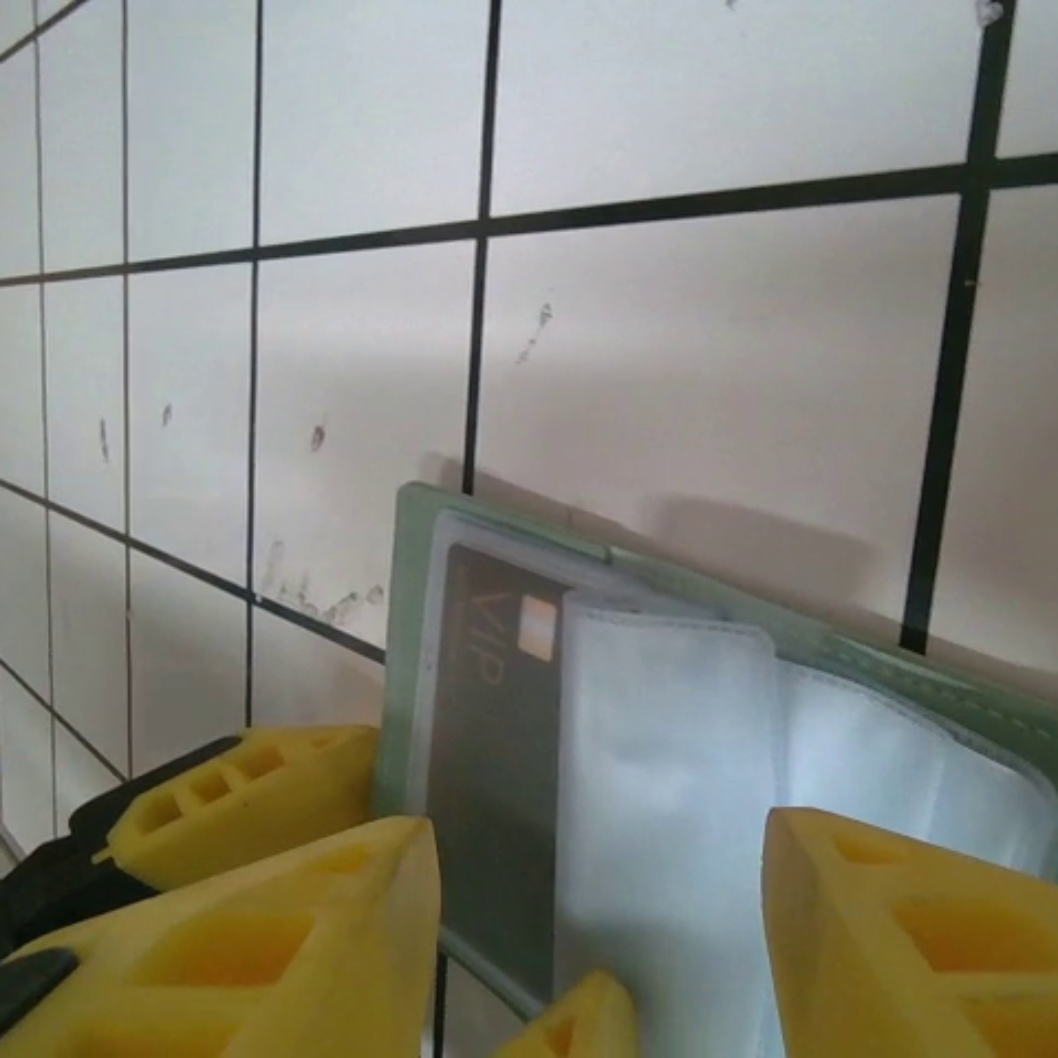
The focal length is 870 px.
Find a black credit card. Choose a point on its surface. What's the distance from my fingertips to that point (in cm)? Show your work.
Where the fingertips would meet: pixel (598, 859), depth ≈ 9.3 cm
Black credit card: pixel (494, 754), depth ≈ 17.5 cm
Ahead = object depth - fingertip depth = 17.5 - 9.3 = 8.2 cm
Right of the fingertips ≈ -1.9 cm
Down from the fingertips ≈ 0.9 cm
Total distance = sqrt(ahead^2 + right^2 + down^2) = sqrt(8.2^2 + (-1.9)^2 + 0.9^2) = 8.5 cm
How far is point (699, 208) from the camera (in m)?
0.14
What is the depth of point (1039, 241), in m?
0.11
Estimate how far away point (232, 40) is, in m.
0.25
